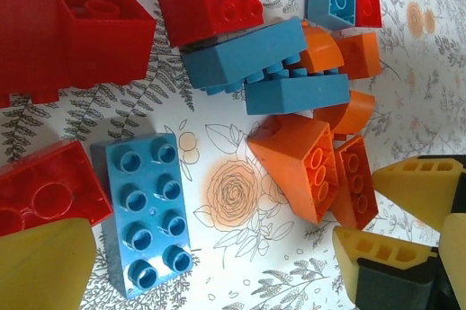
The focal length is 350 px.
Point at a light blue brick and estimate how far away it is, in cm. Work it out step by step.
Position in the image: (145, 216)
Endpoints: (133, 139), (155, 286)
Span in the image = √((155 - 133)² + (286 - 139)²) = 149 px
True span ≈ 6.2 cm
Depth = focal length × true span / span in the image = 350 × 6.2 / 149 = 14.6 cm
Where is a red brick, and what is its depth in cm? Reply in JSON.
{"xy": [32, 199], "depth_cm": 11.7}
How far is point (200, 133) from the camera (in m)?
0.19
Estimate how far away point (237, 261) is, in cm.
20.2
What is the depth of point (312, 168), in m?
0.20
